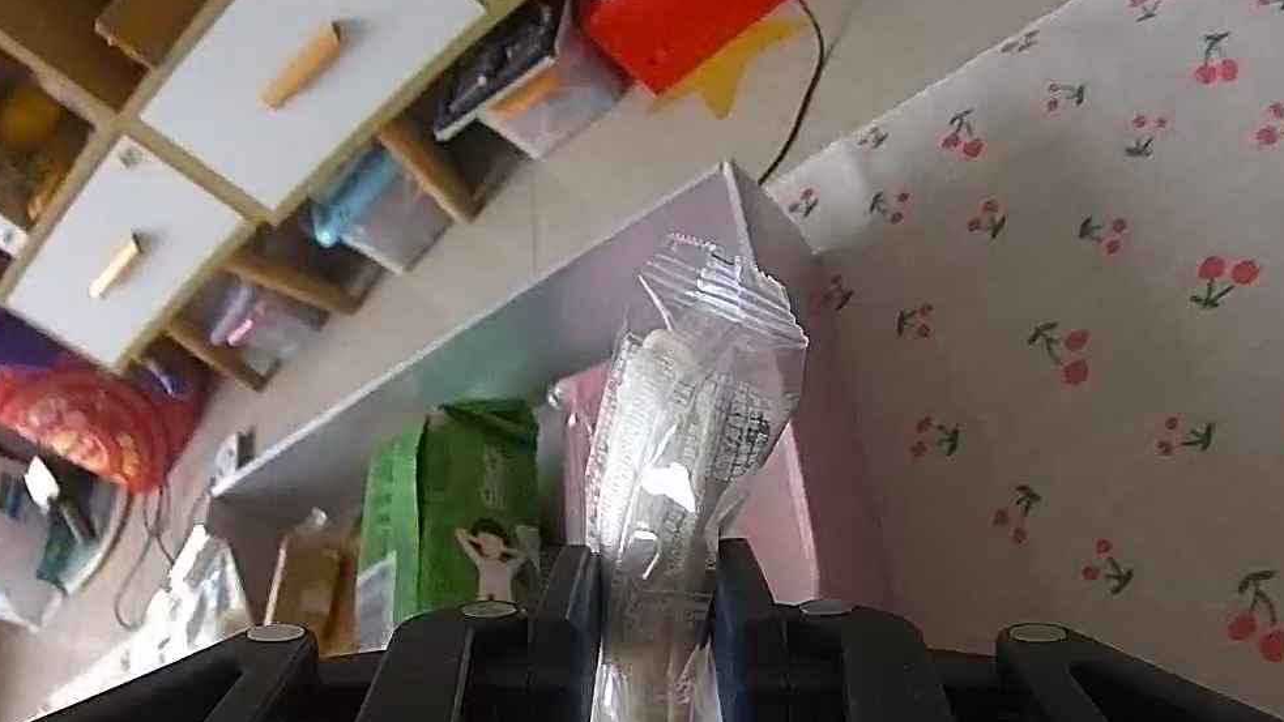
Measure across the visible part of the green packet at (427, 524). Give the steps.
Real size ≈ 5.2 cm
Endpoints: (362, 524), (540, 524)
Apparent size = 540 - 362 = 178 px
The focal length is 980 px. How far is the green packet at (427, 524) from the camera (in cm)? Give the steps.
Distance from the camera = focal length × real size / apparent size = 980 × 5.2 / 178 = 28.6 cm
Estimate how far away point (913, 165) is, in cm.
27.2
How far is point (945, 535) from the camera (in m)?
0.209
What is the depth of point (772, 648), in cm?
9.2
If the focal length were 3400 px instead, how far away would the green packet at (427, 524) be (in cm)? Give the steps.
Distance from the camera = focal length × real size / apparent size = 3400 × 5.2 / 178 = 99.3 cm
